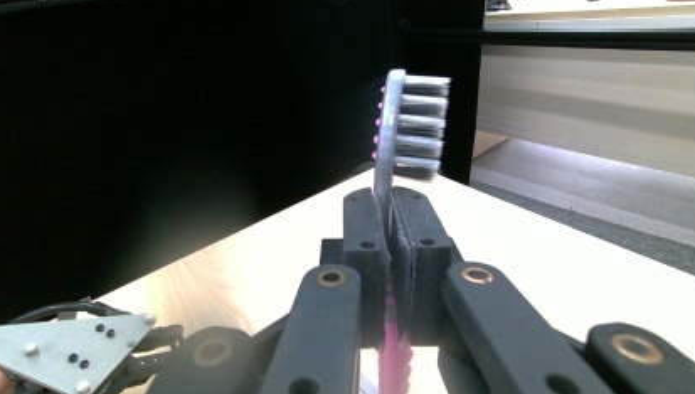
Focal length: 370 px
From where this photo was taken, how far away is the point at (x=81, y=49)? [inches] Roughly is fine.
Close to 28 in.
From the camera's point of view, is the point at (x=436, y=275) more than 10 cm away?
no
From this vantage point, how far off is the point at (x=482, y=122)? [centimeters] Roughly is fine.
Looks like 169 cm.
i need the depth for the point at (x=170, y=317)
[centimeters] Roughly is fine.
41 cm or so.
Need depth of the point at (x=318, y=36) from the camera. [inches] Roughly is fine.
Somewhere near 40 in.
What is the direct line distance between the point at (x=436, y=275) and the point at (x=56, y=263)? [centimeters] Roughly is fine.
Best guess: 97 cm.
